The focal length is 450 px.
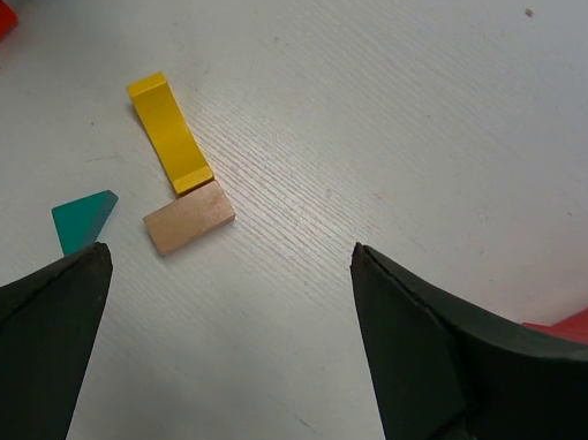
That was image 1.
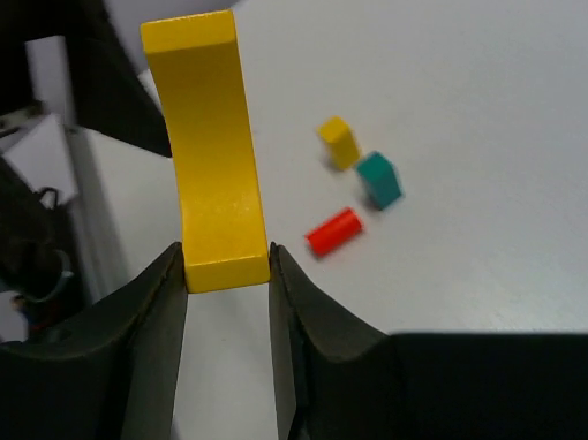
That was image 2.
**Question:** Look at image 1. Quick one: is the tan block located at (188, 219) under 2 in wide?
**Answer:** Yes

